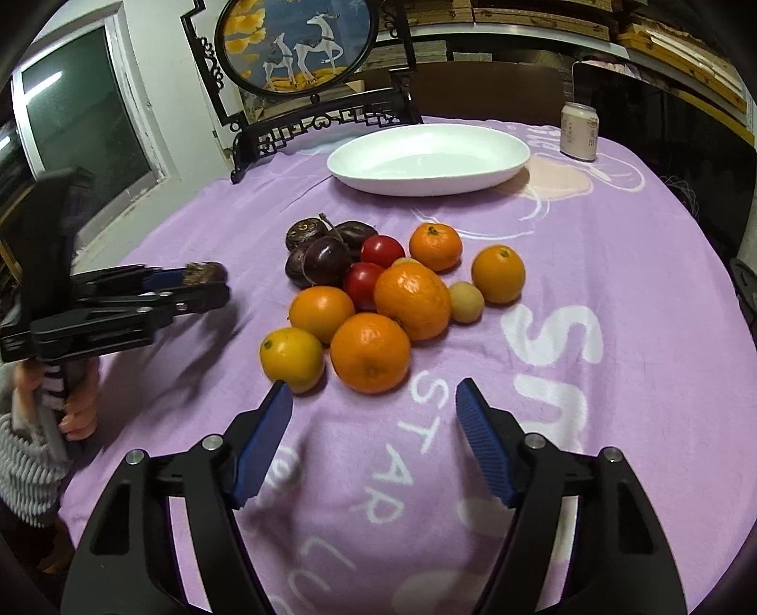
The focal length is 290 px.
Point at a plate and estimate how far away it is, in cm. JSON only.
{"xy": [424, 159], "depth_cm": 36.0}
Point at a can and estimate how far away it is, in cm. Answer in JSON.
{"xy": [579, 133], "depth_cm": 29.7}
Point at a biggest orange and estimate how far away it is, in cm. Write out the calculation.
Pixel: (411, 295)
Edge pixels: (382, 273), (447, 326)
Span in the image = √((447 − 382)² + (326 − 273)²) = 84 px
Actual span ≈ 4.5 cm
Distance = focal length × actual span ÷ span in the image = 290 × 4.5 ÷ 84 = 15.5 cm
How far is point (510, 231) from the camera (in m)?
0.226
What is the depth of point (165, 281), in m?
0.184
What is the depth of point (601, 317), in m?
0.147
